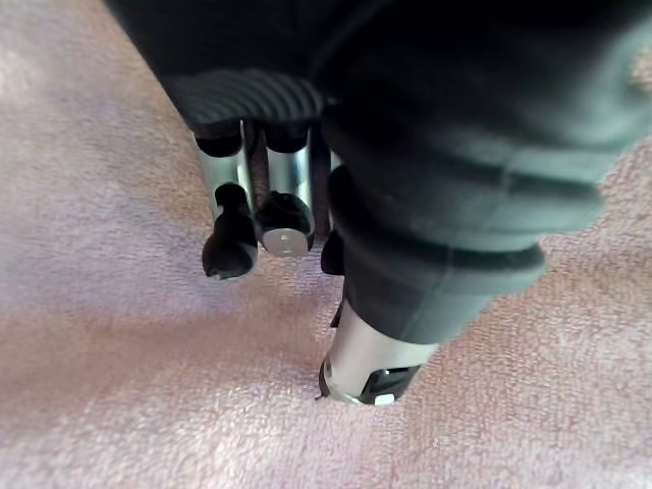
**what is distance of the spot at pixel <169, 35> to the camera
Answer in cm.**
6.1 centimeters

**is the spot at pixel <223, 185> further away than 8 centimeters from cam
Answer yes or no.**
yes

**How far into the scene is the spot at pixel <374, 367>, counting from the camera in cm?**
9.2 centimeters

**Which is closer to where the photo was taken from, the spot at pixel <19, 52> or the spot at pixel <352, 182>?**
the spot at pixel <352, 182>

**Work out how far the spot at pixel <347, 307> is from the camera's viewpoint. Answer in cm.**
8.9 centimeters

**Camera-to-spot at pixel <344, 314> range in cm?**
9.2 centimeters

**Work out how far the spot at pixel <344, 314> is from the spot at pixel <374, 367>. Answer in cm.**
1.8 centimeters

